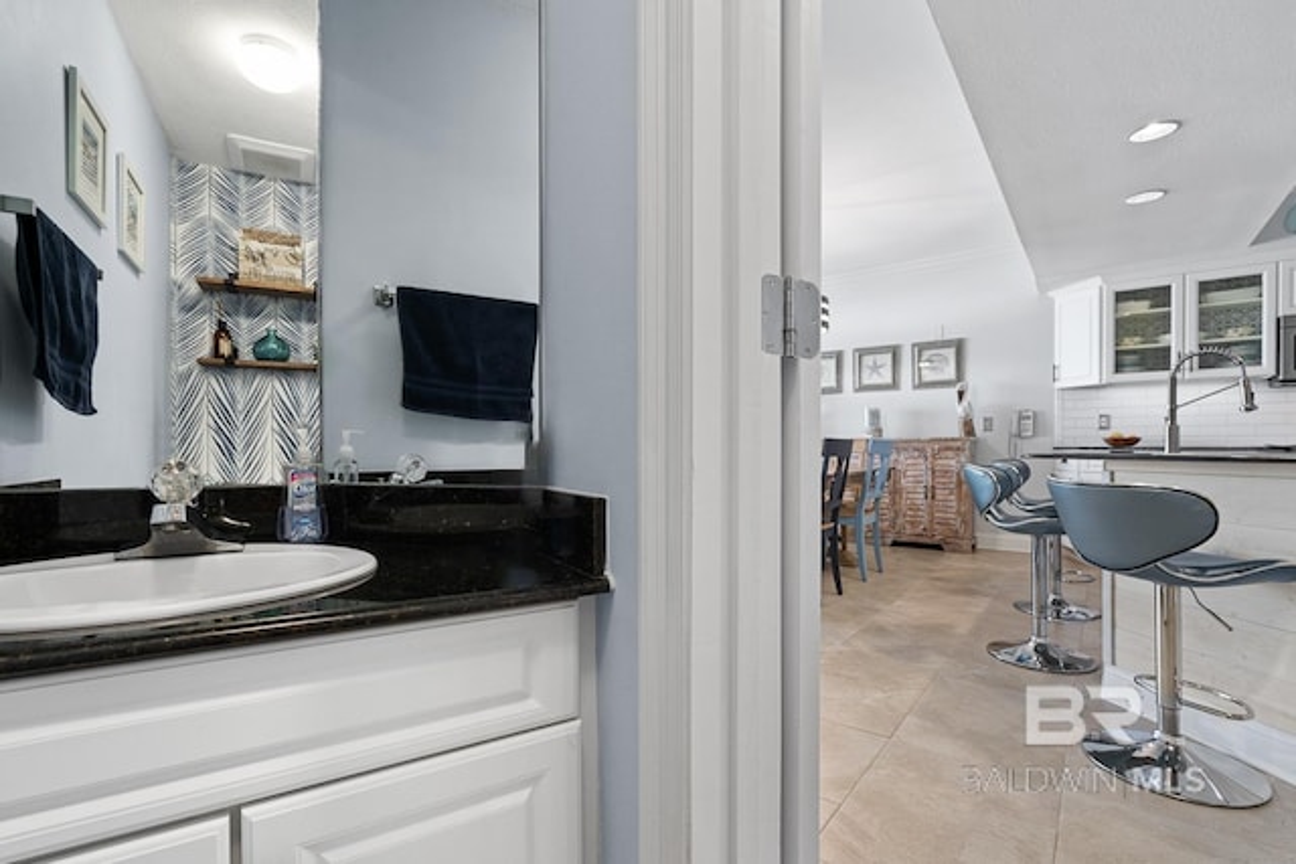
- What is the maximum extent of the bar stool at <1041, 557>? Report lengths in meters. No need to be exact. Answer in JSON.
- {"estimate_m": 0.9}
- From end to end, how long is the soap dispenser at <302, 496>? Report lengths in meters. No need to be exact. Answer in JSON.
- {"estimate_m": 0.2}
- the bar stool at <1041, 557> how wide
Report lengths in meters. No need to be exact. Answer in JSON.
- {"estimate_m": 0.4}
